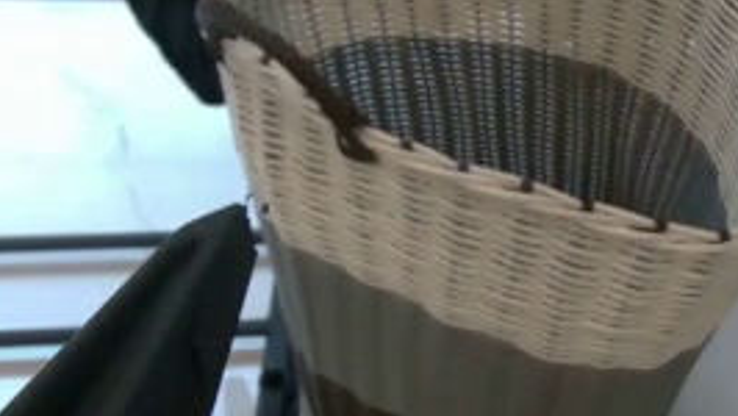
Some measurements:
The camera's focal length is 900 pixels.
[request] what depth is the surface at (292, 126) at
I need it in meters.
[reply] 0.586 m
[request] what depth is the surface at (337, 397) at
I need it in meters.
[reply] 0.793 m
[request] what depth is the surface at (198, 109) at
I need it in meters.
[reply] 1.339 m
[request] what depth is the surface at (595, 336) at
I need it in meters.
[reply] 0.558 m
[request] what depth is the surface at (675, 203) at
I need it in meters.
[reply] 0.773 m
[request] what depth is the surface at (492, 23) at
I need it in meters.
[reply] 0.855 m
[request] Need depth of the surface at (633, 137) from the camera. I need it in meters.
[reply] 0.814 m
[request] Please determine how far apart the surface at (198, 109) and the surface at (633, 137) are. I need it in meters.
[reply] 0.715 m
